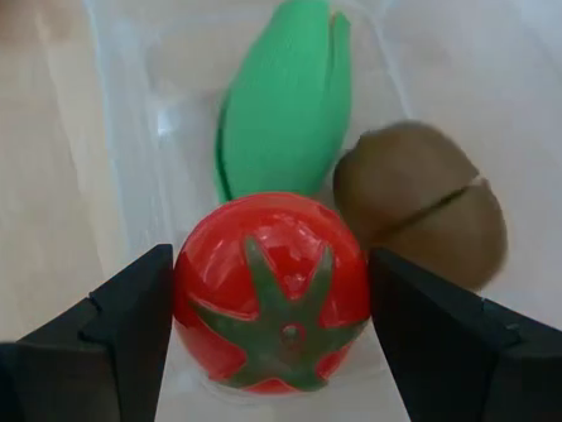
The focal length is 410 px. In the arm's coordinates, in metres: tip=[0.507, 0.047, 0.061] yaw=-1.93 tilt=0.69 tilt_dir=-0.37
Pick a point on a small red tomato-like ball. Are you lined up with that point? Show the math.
Small red tomato-like ball: at (269, 291)
Where the gripper would land, going straight down: (279, 270)
Offset right in the picture ≈ -0.004 m
Offset up in the picture ≈ -0.008 m
Picture right, in the arm's axes = (cos(yaw), sin(yaw)) = (cos(-1.93), sin(-1.93)) = (-0.352, -0.936)
Picture up, in the arm's axes = (-sin(yaw), cos(yaw)) = (0.936, -0.352)
Move = offset right · picture right + offset up · picture up = -0.004 · (-0.352, -0.936) + (-0.008) · (0.936, -0.352) = (-0.006, 0.007) m
Target = tip + move = (0.507, 0.047) + (-0.006, 0.007) = (0.501, 0.054) m
Distance to move = √((-0.006)² + 0.007²) = 0.009 m
Lined up (within 0.02 m)? 0.009 < 0.02, so yes
